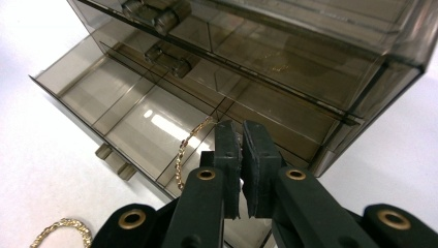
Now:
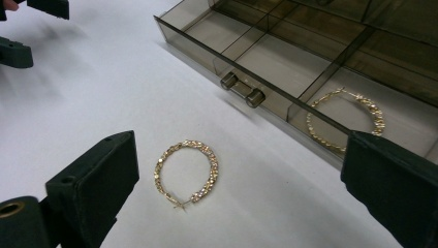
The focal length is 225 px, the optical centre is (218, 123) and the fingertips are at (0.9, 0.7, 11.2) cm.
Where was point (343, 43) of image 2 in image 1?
[211, 106]
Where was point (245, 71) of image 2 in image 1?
[113, 147]
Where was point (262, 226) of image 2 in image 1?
out of view
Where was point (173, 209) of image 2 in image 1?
out of view
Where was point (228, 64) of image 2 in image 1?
[98, 137]
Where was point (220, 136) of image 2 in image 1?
[99, 209]
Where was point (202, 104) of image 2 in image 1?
[86, 172]
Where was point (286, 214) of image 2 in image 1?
out of view
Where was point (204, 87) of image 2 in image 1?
[89, 150]
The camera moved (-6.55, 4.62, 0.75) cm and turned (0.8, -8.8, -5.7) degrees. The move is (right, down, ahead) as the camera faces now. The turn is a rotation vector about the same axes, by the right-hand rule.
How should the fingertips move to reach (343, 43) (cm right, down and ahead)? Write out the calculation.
In image 1: (211, 106)
Lens distortion: small
Without the rotation = (211, 106) rotated by (-0.8, 8.8, 5.7) degrees = (247, 110)
Disparity in x = 247 - 343 = -96 px
Pixels from centre = 247 - 218 = 29 px
Depth = (focal length * move right - pixels from centre * move ahead) / disparity = (225 * (-6.55) - 29 * 0.75) / (-96) = (-1473.75 - 21.75) / (-96) = -1495.5 / (-96) = 15.6 cm
Right of the camera = (x - centre x) * depth / focal length = (343 - 218) * 15.6 / 225 = 8.7 cm
Down from the camera = (y - centre y) * depth / focal length = (43 - 123) * 15.6 / 225 = -5.5 cm
Offset = (right, down, depth) - fingertips = (8.7, -5.5, 15.6) - (0.9, 0.7, 11.2) = (7.8, -6.2, 4.4) cm
Would closing now pinch that exact spot? no
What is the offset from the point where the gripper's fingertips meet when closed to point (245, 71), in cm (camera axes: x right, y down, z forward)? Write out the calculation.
In image 1: (113, 147)
Lens distortion: small
Without the rotation = (113, 147) rotated by (-0.8, 8.8, 5.7) degrees = (151, 140)
Disparity in x = 151 - 245 = -94 px
Pixels from centre = 151 - 218 = -67 px
Depth = (focal length * move right - pixels from centre * move ahead) / disparity = (225 * (-6.55) - (-67) * 0.75) / (-94) = (-1473.75 - (-50.25)) / (-94) = -1423.5 / (-94) = 15.1 cm
Right of the camera = (x - centre x) * depth / focal length = (245 - 218) * 15.1 / 225 = 1.8 cm
Down from the camera = (y - centre y) * depth / focal length = (71 - 123) * 15.1 / 225 = -3.5 cm
Offset = (right, down, depth) - fingertips = (1.8, -3.5, 15.1) - (0.9, 0.7, 11.2) = (0.9, -4.2, 3.9) cm
Would closing now pinch that exact spot? no
